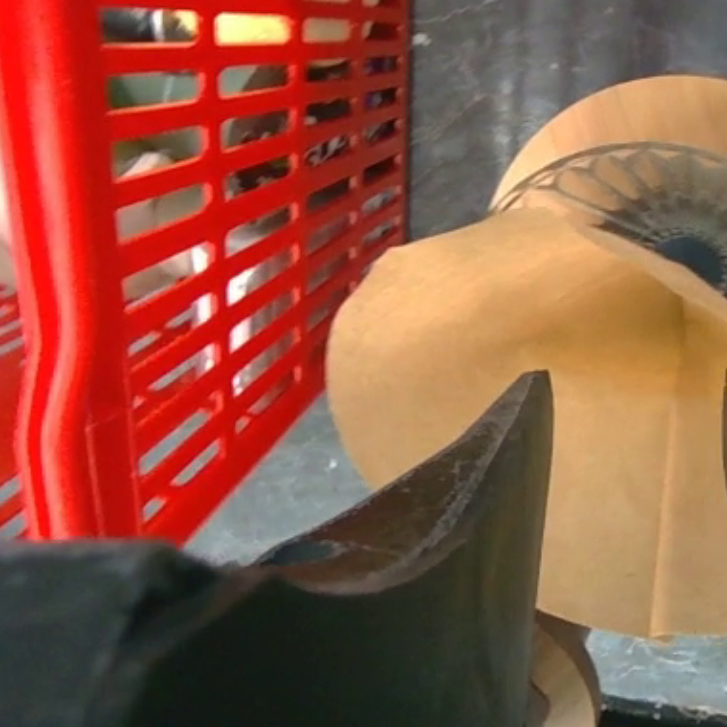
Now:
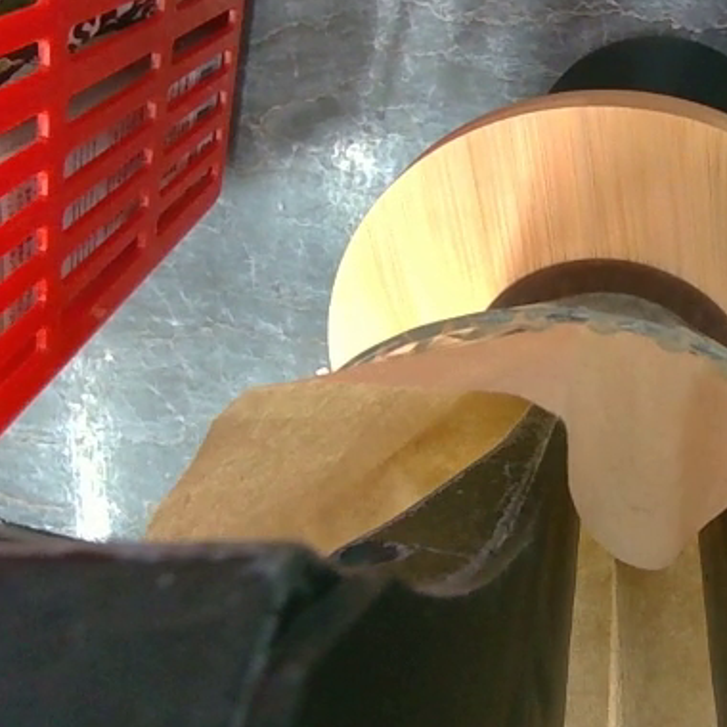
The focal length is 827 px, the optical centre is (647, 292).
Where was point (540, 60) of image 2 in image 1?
hidden
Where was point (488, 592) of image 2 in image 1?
on the gripper
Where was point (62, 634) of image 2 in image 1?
on the gripper
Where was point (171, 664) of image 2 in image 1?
on the gripper
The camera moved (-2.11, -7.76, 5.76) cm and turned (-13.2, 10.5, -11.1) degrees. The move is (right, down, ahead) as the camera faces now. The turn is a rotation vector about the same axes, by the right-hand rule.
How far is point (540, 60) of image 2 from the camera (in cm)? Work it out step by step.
Same point in image 1: hidden, so can't triangulate
Depth by eye ≈ 28.4 cm
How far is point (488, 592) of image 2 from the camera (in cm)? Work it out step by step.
Same point in image 1: it moves with the camera, so can't triangulate
Depth by eye ≈ 5.7 cm
